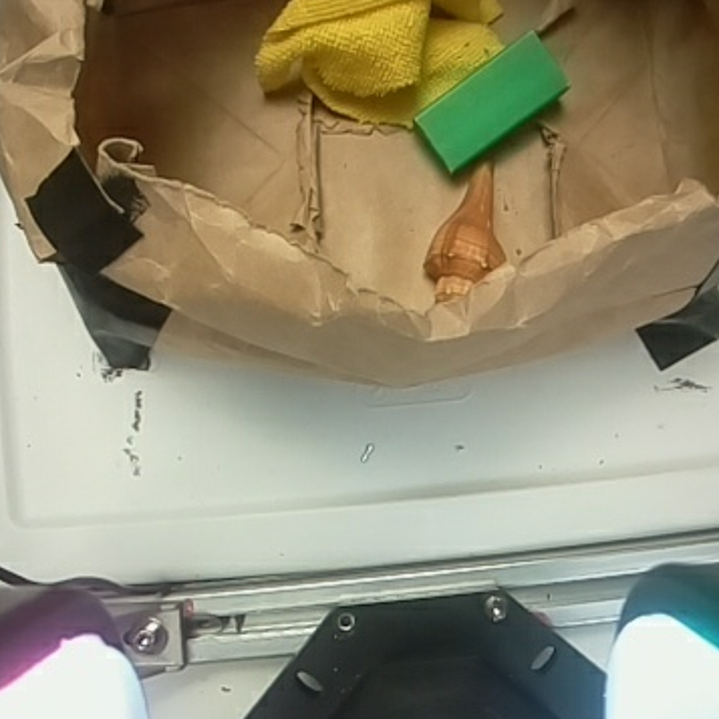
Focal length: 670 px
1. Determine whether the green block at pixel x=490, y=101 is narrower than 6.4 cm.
yep
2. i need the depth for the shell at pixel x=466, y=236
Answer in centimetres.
approx. 26.5 cm
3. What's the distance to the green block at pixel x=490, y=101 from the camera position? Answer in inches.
approx. 10.8 in
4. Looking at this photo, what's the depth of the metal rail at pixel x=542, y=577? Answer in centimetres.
approx. 27.5 cm
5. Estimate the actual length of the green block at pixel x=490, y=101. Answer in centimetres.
approx. 6.2 cm
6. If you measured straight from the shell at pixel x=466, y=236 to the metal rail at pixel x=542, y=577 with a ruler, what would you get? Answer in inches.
approx. 5.7 in
